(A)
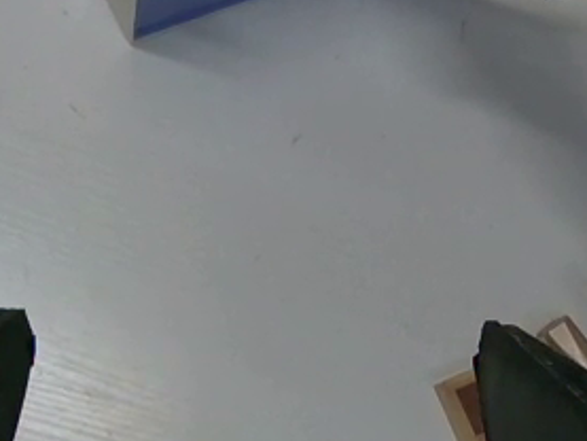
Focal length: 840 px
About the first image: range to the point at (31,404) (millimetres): 381
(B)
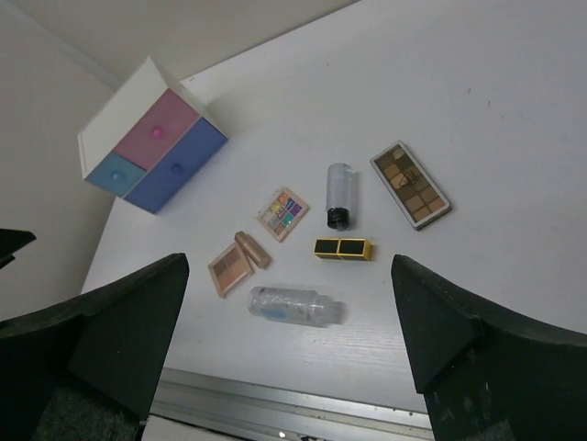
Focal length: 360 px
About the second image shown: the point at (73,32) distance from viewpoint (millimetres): 869
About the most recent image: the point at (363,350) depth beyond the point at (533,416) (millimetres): 358
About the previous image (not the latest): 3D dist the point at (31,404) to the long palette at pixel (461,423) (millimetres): 212
